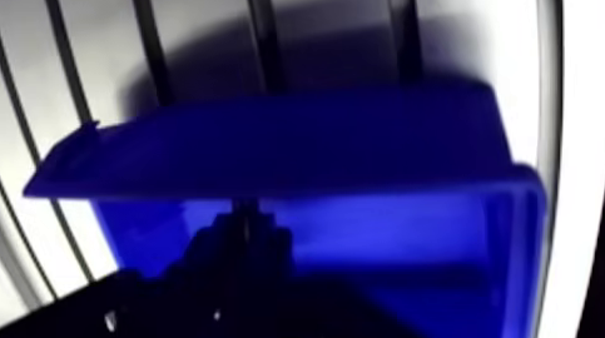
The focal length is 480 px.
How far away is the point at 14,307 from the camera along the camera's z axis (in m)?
0.310

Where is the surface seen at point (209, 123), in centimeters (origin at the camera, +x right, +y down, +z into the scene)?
(-3.1, -1.5, 15.9)

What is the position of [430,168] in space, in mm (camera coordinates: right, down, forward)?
(28, 0, 104)

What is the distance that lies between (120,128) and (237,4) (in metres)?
0.063

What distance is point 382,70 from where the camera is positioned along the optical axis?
0.166 metres

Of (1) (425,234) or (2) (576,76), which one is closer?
(2) (576,76)

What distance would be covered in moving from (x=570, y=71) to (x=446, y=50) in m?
0.045

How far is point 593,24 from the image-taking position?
0.136 metres

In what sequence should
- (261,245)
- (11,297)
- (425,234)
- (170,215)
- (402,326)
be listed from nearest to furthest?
(402,326)
(261,245)
(425,234)
(170,215)
(11,297)

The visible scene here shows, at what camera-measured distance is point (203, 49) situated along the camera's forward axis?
0.180m

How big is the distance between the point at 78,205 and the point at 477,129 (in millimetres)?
211

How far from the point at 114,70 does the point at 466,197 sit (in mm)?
156

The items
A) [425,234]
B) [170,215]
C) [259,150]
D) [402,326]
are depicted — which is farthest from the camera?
[170,215]

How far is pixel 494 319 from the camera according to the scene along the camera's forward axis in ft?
0.547

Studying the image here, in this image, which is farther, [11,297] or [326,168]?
[11,297]

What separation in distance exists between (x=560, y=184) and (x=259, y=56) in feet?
0.409

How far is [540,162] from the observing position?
17.0cm

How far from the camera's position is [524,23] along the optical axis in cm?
14.3

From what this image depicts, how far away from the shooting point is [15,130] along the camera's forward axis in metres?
0.232

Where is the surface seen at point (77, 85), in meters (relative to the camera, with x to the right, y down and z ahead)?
(-0.109, -0.040, 0.211)

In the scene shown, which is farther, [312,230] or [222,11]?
[312,230]

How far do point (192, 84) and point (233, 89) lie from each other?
0.059 feet

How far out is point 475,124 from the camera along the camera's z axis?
12.5cm
